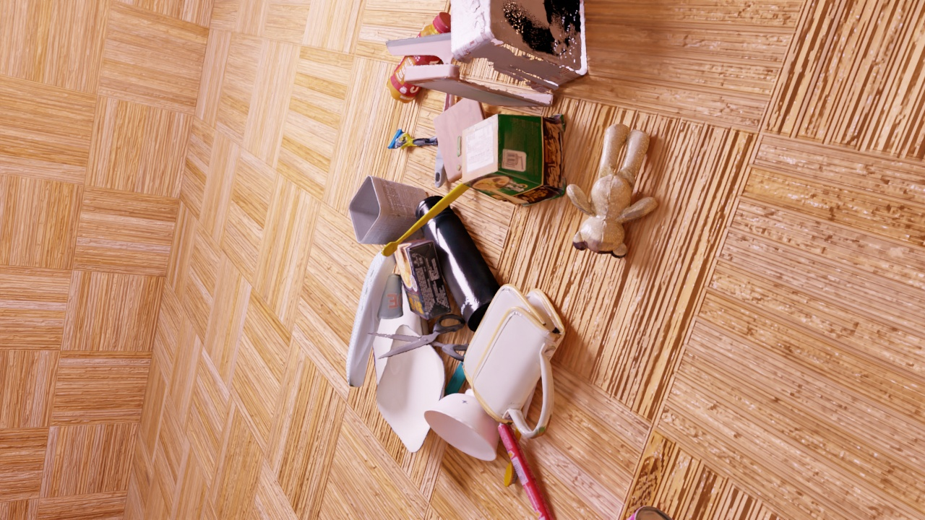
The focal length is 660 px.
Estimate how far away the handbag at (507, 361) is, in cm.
86.5
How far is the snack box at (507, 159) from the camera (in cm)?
90.1
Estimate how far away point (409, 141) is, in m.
1.169
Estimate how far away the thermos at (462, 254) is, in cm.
101.7
